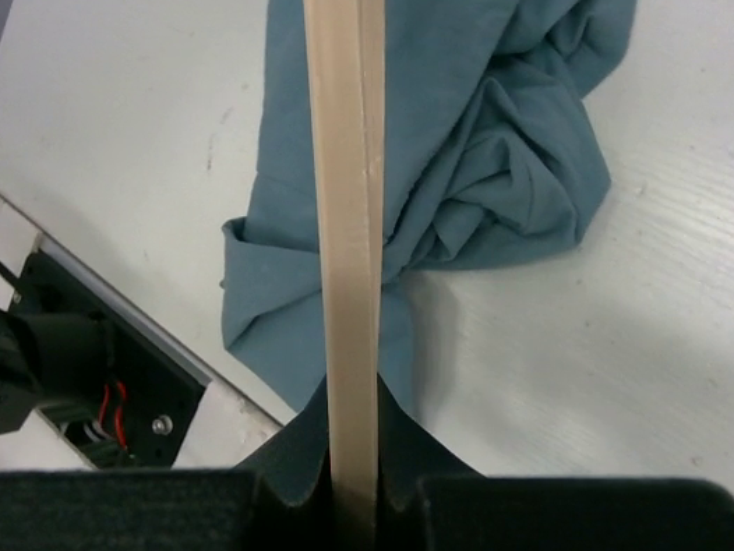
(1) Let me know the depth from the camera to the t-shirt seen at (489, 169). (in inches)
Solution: 9.6 inches
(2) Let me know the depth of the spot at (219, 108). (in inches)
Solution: 14.3 inches
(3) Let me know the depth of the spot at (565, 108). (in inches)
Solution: 10.0 inches
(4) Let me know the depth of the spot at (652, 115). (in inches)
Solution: 10.0 inches
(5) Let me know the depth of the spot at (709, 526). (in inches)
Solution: 1.2 inches
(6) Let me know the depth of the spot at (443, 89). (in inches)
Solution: 9.5 inches
